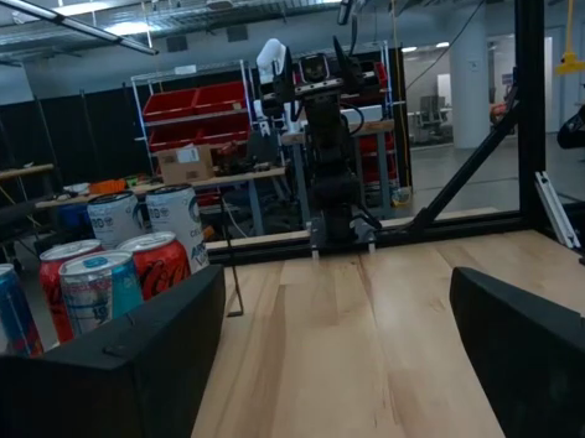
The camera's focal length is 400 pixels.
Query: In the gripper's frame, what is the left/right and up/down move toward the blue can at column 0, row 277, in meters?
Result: The sideways and vertical offset from the gripper's axis to the blue can at column 0, row 277 is 0.245 meters to the left and 0.087 meters down.
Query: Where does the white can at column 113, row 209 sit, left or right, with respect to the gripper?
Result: Left, that's it.
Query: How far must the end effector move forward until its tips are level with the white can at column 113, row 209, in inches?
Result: Looks like 13.4 inches.
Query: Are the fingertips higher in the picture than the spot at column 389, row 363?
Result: Yes.
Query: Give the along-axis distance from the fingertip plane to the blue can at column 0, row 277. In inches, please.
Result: I'd say 6.6 inches.
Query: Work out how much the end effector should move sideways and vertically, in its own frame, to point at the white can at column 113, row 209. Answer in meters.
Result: You'd move 0.242 meters to the left and 0.092 meters down.
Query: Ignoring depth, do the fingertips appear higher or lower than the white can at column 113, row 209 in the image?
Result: In the image, the fingertips appear lower than the white can at column 113, row 209.
